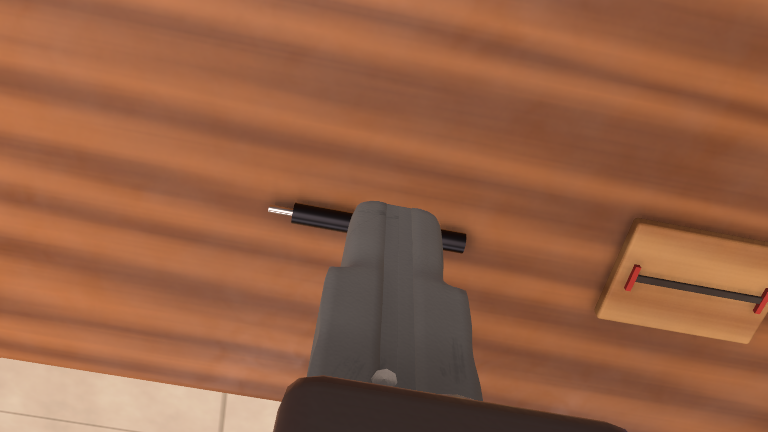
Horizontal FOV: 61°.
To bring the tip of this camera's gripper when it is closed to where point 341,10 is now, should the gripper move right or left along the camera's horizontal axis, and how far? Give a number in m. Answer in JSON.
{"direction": "left", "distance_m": 0.028}

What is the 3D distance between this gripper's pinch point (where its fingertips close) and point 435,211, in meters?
0.333

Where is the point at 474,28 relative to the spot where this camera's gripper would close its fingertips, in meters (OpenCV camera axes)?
(0.058, -0.131, 0.264)

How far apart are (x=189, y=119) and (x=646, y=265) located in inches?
13.92

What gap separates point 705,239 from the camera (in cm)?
48.1

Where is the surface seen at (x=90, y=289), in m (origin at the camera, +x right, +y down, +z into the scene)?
(-0.239, 0.060, 0.530)

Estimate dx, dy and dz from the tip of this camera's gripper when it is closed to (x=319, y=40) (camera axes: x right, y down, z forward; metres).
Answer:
(-0.043, -0.125, 0.270)

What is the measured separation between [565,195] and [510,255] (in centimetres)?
6.4

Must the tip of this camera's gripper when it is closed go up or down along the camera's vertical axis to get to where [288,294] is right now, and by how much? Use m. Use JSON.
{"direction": "down", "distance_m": 0.055}

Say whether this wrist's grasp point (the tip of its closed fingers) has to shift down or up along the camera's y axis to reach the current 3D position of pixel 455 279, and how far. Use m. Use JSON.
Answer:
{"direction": "down", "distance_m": 0.041}

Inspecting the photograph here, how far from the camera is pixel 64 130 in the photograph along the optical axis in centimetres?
46.3

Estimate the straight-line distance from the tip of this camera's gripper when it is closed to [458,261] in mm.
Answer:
357

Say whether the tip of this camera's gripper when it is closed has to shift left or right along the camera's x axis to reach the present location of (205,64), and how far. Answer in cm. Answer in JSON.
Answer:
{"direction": "left", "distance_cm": 12.1}

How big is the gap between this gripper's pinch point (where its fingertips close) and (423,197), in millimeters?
327

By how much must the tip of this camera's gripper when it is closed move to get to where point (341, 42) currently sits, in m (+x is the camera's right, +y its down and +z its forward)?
(-0.029, -0.123, 0.270)

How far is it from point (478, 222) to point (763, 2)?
233mm

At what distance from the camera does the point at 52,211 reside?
495 mm

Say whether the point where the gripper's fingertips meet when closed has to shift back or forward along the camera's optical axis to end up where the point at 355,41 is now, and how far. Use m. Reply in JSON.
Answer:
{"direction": "forward", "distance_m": 0.270}

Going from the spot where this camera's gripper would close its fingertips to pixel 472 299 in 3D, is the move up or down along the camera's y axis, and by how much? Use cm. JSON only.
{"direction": "down", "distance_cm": 5.8}

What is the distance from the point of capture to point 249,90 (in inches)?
17.54
